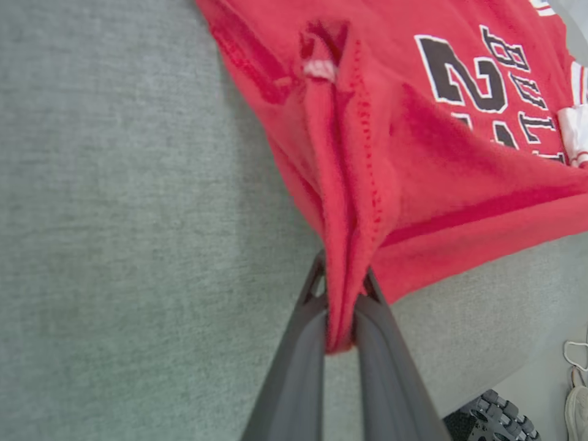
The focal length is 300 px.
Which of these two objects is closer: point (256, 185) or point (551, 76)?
point (256, 185)

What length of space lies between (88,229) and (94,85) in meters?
0.04

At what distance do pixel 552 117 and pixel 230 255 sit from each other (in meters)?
0.27

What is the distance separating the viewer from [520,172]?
0.16 meters

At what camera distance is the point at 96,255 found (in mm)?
94

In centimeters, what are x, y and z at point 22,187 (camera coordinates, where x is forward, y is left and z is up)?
(8.9, 7.5, 0.9)

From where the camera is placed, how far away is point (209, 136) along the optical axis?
0.11m

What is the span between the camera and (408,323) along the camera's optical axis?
0.467 ft

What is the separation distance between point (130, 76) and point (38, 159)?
1.44 inches

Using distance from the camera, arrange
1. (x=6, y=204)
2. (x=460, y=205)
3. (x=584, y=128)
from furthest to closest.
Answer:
(x=584, y=128) > (x=460, y=205) > (x=6, y=204)

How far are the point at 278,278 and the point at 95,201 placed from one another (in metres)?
0.06

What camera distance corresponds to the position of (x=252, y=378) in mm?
111

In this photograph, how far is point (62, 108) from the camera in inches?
3.70

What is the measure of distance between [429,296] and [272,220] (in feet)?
0.31

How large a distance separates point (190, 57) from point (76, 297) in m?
0.09

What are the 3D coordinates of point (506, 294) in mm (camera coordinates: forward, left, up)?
(174, -132, -46)

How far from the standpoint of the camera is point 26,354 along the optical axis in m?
0.09

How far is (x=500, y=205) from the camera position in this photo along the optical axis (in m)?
0.15

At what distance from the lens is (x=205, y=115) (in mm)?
108

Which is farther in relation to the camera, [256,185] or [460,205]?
[460,205]

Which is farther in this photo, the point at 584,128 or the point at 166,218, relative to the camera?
the point at 584,128

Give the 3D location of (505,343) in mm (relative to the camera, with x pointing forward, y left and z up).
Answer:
(169, -128, -76)

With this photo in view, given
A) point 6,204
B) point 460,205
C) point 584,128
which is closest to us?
point 6,204
